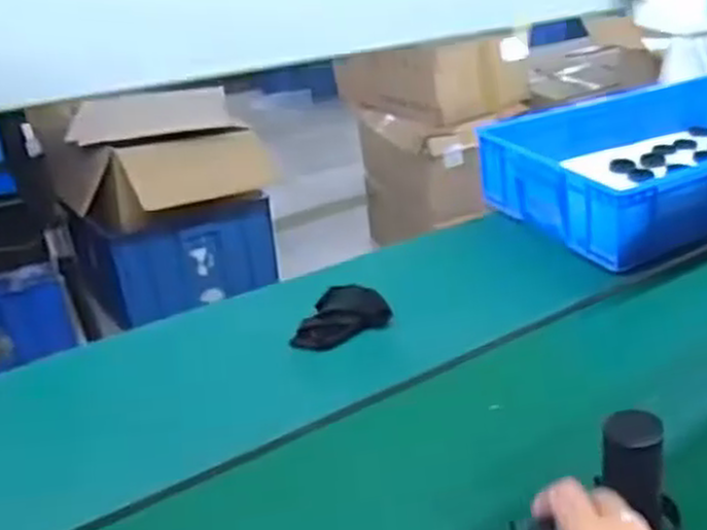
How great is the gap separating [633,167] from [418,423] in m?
0.80

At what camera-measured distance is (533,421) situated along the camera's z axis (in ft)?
3.26

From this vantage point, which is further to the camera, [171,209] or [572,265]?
[171,209]

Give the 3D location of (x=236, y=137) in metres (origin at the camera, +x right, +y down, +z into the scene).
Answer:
(-0.332, -0.393, 2.661)

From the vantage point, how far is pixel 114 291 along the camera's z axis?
268.4 cm

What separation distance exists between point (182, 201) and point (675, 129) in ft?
4.82

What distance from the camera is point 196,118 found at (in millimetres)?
2497

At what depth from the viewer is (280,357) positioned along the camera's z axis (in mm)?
1145

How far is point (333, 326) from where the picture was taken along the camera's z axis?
3.802 ft

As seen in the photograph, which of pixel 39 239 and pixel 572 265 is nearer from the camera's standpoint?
pixel 572 265

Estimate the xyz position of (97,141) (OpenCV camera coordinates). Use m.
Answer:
(-0.660, -0.338, 2.458)

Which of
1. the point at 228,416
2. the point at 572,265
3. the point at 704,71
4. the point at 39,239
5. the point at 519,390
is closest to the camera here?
the point at 519,390

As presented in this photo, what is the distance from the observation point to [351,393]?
116.6 centimetres

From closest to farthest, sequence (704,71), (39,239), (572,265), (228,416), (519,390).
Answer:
(519,390) → (228,416) → (572,265) → (704,71) → (39,239)

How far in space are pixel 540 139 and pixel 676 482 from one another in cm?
78.7

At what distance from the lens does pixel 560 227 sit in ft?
4.27

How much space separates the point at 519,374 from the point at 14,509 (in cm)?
57.5

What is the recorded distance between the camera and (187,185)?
257.3cm

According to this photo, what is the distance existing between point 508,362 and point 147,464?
17.95 inches

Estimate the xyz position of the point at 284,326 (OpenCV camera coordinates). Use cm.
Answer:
(-8.2, 8.3, 115.6)

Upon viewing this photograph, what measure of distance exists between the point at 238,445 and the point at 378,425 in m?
0.21

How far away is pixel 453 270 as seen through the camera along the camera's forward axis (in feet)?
4.36
